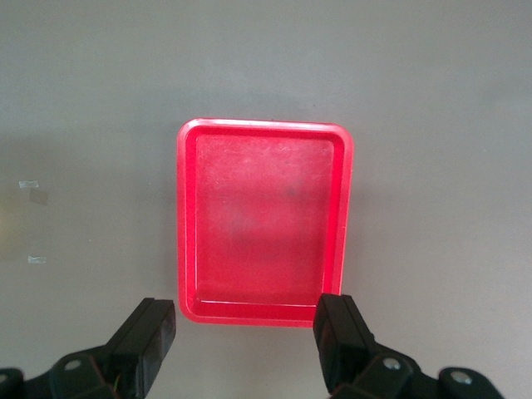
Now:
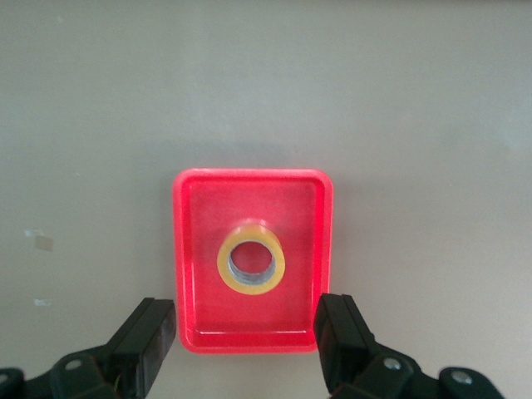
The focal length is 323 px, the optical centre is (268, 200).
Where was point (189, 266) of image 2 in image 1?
[192, 229]
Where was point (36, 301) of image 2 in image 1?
[30, 258]
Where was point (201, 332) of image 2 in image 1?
[203, 301]
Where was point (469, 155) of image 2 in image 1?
[510, 116]
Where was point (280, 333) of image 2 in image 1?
[288, 307]
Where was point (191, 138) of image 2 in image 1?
[199, 86]
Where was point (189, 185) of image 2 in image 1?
[196, 138]
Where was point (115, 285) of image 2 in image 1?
[112, 246]
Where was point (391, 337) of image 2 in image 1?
[408, 317]
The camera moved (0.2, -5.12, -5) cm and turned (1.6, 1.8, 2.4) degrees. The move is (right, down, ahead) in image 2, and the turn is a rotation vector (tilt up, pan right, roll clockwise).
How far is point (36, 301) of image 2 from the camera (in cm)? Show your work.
Match in image 1: (30, 258)
Lens distortion: small
Corrected for the turn = (30, 258) rotated by (-1.6, -1.8, -2.4) degrees = (15, 279)
Disparity in y = 279 - 301 = -22 px
Pixels from centre = 279 - 200 = 79 px
Depth = (focal length · move down - pixels from centre · move ahead) / disparity = (323 · (-5.12) - 79 · (-5)) / (-22) = (-1653.76 - (-395)) / (-22) = -1258.76 / (-22) = 57.2 cm
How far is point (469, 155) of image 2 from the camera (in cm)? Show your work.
Match in image 1: (510, 116)
Lens distortion: small
Corrected for the turn = (510, 116) rotated by (-1.6, -1.8, -2.4) degrees = (489, 118)
Disparity in y = 118 - 155 = -37 px
Pixels from centre = 118 - 200 = -82 px
Depth = (focal length · move down - pixels from centre · move ahead) / disparity = (323 · (-5.12) - (-82) · (-5)) / (-37) = (-1653.76 - 410) / (-37) = -2063.76 / (-37) = 55.8 cm
